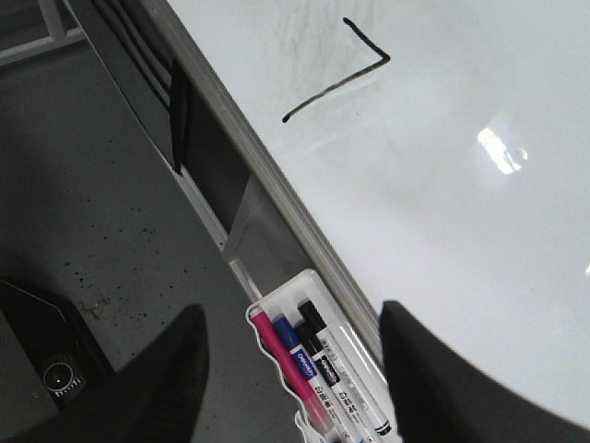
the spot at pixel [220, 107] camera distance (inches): 13.3
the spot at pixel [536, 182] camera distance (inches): 9.8
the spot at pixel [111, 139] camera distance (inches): 46.2
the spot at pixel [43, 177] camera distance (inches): 43.6
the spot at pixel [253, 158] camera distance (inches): 13.0
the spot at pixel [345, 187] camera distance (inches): 11.9
